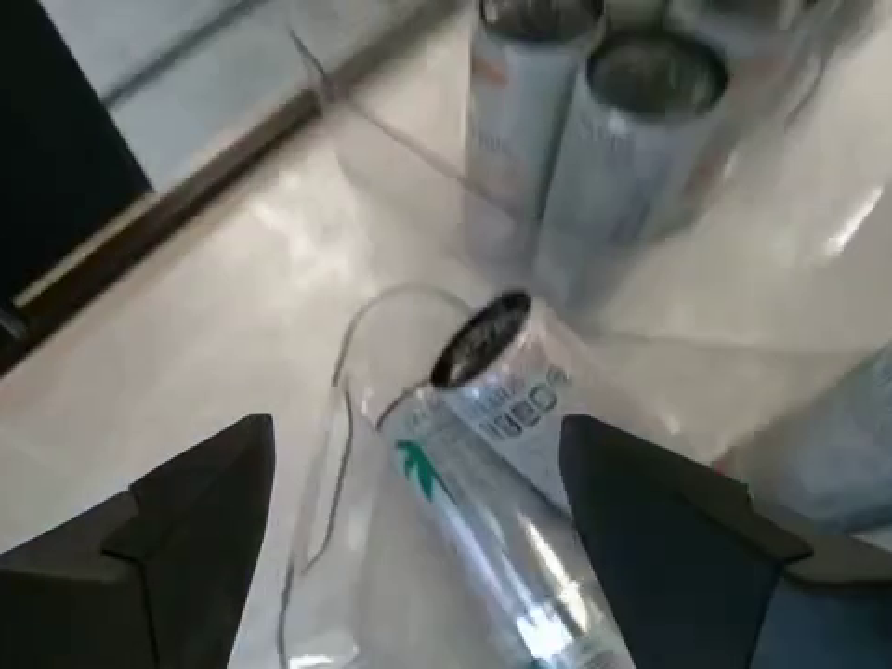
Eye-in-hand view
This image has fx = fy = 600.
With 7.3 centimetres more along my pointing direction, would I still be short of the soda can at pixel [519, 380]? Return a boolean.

true

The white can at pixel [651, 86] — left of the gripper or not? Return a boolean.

false

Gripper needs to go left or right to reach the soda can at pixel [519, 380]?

right

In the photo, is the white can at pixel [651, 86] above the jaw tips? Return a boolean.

true

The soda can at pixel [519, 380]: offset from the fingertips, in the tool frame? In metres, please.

right 0.04 metres; down 0.03 metres; forward 0.10 metres

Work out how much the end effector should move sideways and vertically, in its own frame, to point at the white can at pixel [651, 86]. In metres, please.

right 0.09 metres; up 0.07 metres

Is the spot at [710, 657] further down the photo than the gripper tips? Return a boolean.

true

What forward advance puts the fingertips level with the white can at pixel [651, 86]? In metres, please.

0.15 metres

